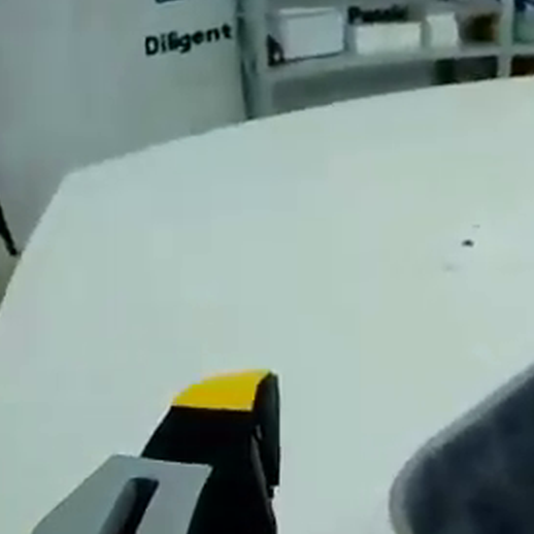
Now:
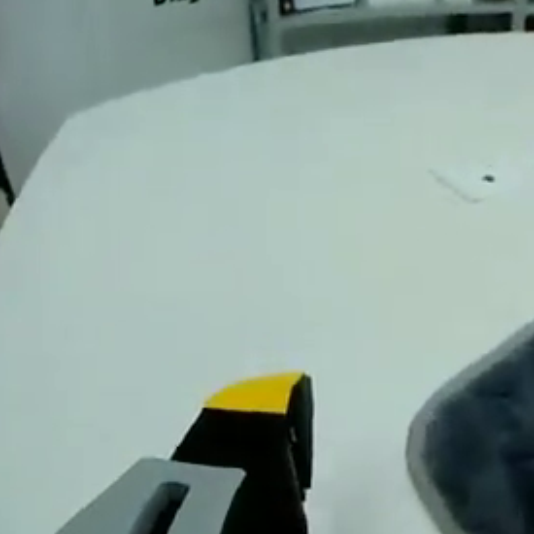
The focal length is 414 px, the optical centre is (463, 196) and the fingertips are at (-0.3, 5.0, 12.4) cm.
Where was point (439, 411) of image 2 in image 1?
[417, 472]
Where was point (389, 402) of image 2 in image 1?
[372, 465]
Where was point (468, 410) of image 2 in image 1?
[438, 473]
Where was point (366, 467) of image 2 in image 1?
[354, 522]
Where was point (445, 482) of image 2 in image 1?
out of view
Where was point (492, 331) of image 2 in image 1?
[463, 396]
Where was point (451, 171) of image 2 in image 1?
[434, 235]
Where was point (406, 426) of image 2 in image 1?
[389, 484]
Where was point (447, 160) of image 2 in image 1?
[432, 218]
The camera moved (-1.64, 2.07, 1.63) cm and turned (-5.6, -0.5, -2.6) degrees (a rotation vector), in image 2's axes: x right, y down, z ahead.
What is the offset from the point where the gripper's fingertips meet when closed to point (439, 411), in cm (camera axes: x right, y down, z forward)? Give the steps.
In image 1: (417, 472)
Lens distortion: too large to triangulate
Depth ≈ 16.2 cm
Right of the camera ≈ -1.0 cm
Down from the camera ≈ 9.3 cm
Offset = (right, down, depth) − fingertips = (-1.0, 9.3, 16.2) − (-0.3, 5.0, 12.4) = (-0.7, 4.3, 3.8) cm
Between the fingers? no
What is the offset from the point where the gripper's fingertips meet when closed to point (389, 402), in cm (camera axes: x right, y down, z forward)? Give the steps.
In image 1: (372, 465)
Lens distortion: too large to triangulate
Depth ≈ 16.6 cm
Right of the camera ≈ -3.3 cm
Down from the camera ≈ 9.2 cm
Offset = (right, down, depth) − fingertips = (-3.3, 9.2, 16.6) − (-0.3, 5.0, 12.4) = (-3.0, 4.2, 4.2) cm
Between the fingers? no
